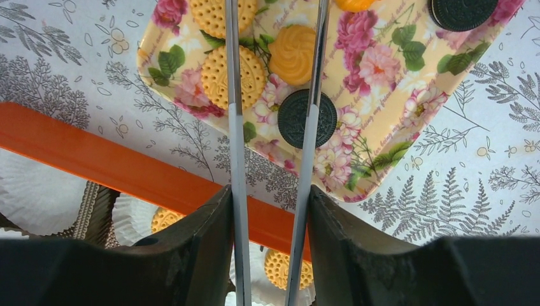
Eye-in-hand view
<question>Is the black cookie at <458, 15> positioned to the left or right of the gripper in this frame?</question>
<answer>Right.</answer>
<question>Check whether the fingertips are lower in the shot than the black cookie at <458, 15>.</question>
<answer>Yes.</answer>
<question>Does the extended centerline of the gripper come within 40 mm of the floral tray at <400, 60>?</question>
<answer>No.</answer>
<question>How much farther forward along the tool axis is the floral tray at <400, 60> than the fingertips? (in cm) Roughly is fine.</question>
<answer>11 cm.</answer>
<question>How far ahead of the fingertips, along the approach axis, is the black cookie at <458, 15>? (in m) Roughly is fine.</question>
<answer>0.12 m.</answer>
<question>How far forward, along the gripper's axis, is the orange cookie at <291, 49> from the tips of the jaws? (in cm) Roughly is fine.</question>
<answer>10 cm.</answer>
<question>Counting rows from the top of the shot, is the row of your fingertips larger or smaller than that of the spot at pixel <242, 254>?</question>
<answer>Smaller.</answer>
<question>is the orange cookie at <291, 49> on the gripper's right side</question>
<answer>Yes.</answer>
